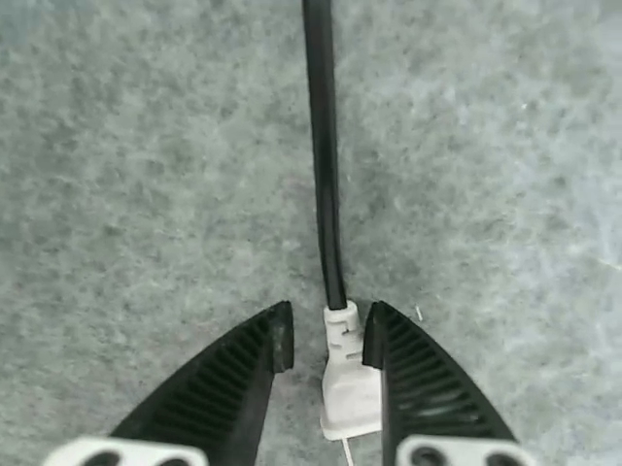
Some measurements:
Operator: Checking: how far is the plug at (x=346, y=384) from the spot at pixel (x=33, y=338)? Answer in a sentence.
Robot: A straight line from the plug at (x=346, y=384) to the spot at pixel (x=33, y=338) would be 0.089 meters long.
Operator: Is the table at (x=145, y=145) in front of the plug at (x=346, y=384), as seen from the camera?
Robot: Yes.
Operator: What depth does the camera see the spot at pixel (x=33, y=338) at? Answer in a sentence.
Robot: The distance from the camera to the spot at pixel (x=33, y=338) is 0.123 meters.
